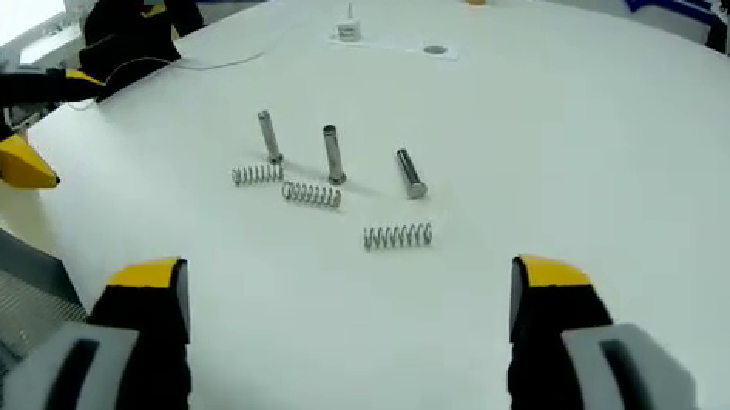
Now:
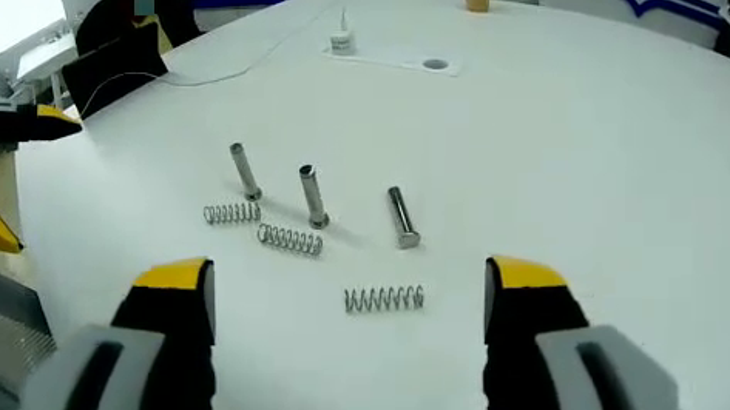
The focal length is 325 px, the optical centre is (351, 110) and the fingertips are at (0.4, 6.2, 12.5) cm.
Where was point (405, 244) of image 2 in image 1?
[413, 194]
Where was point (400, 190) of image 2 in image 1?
[407, 152]
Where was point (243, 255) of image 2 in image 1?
[267, 211]
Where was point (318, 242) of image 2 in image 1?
[337, 195]
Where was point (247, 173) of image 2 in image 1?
[272, 138]
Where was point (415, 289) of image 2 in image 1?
[425, 226]
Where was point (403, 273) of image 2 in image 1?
[413, 217]
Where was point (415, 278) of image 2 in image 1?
[425, 218]
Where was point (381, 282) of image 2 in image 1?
[396, 222]
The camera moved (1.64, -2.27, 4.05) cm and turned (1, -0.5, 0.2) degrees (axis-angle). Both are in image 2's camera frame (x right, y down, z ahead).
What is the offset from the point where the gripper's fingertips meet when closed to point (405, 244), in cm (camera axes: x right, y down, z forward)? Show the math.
Same point in image 1: (413, 194)
Lens distortion: too large to triangulate
Depth ≈ 22.3 cm
Right of the camera ≈ 4.0 cm
Down from the camera ≈ 9.9 cm
Offset = (right, down, depth) - fingertips = (4.0, 9.9, 22.3) - (0.4, 6.2, 12.5) = (3.6, 3.7, 9.8) cm
Would closing now pinch that exact spot? no
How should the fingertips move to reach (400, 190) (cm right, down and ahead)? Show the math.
Same point in image 1: (407, 152)
Lens distortion: too large to triangulate
Depth ≈ 26.9 cm
Right of the camera ≈ 4.2 cm
Down from the camera ≈ 6.9 cm
Offset = (right, down, depth) - fingertips = (4.2, 6.9, 26.9) - (0.4, 6.2, 12.5) = (3.8, 0.7, 14.4) cm
Would closing now pinch that exact spot? no
